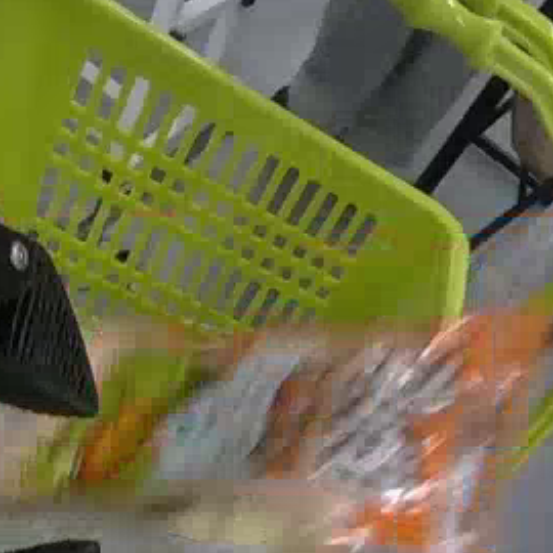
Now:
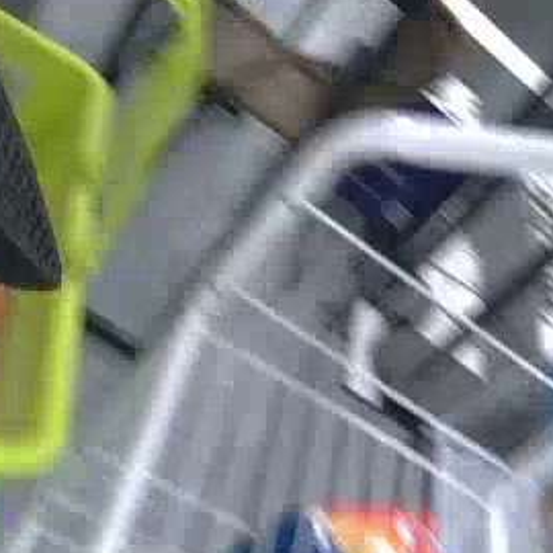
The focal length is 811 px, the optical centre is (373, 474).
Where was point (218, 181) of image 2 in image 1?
[521, 267]
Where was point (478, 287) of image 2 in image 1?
out of view
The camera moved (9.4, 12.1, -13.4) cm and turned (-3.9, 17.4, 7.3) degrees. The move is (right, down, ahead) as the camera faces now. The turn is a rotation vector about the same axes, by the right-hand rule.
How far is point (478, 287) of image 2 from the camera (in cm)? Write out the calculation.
Same point in image 1: out of view, so can't triangulate
Estimated depth ≈ 301.5 cm
